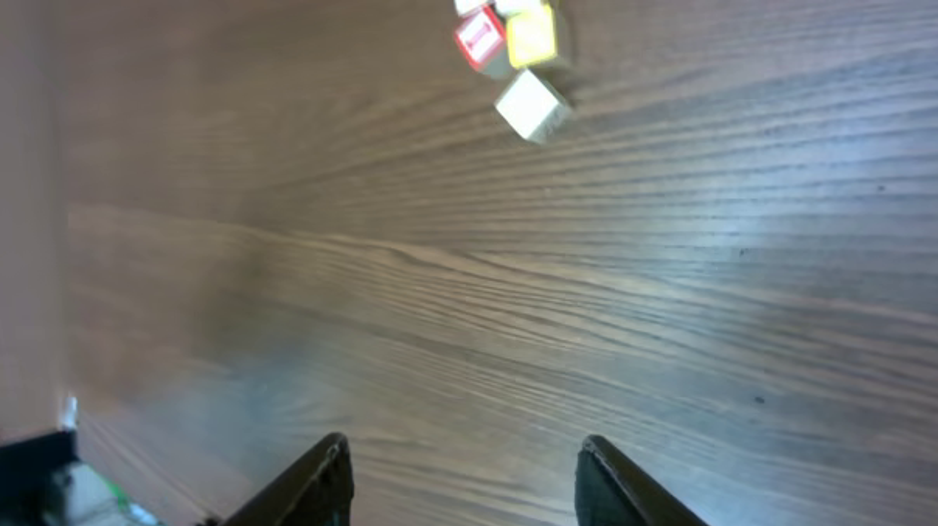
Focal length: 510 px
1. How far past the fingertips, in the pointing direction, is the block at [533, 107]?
24.9 centimeters
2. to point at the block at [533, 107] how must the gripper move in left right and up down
right 4.2 centimeters and up 3.8 centimeters
